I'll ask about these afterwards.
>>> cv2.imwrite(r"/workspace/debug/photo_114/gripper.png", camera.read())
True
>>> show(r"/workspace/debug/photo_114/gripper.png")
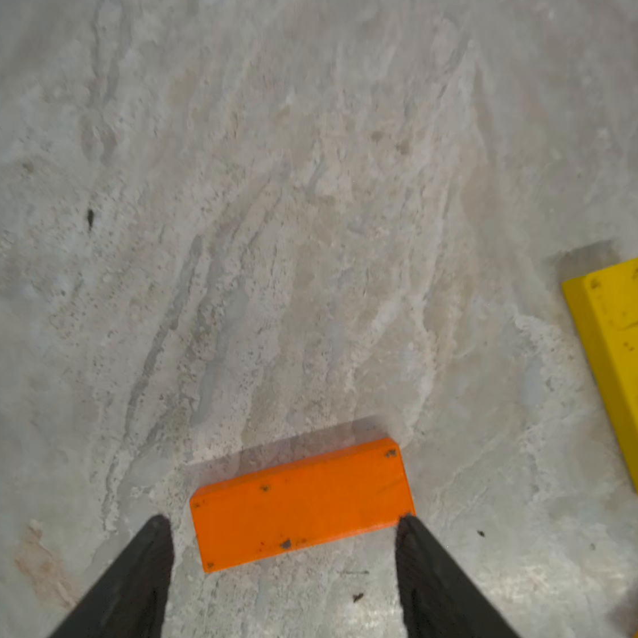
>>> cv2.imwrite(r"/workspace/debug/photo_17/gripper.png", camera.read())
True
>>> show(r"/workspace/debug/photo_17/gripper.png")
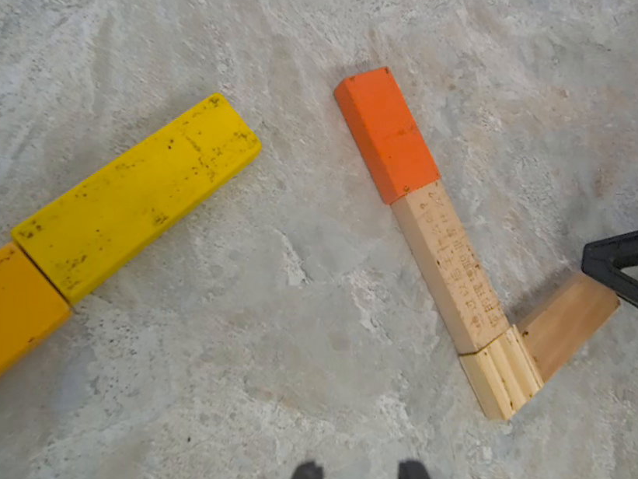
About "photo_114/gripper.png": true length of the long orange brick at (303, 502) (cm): 8.8
